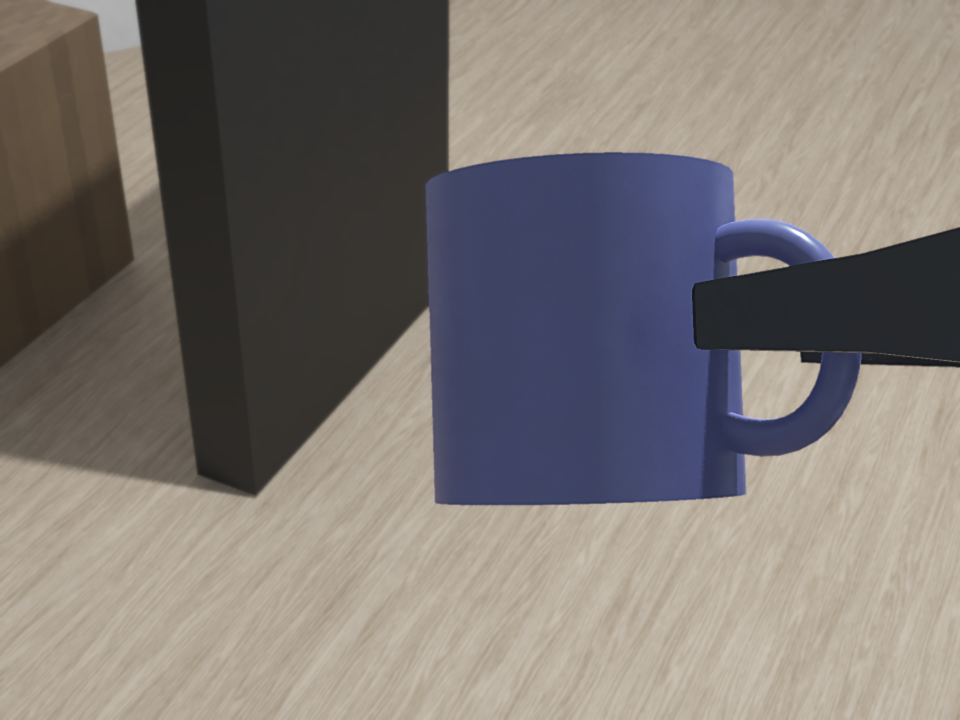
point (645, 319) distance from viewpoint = 15.1 inches
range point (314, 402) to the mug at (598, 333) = 52.8 inches
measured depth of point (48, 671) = 56.6 inches
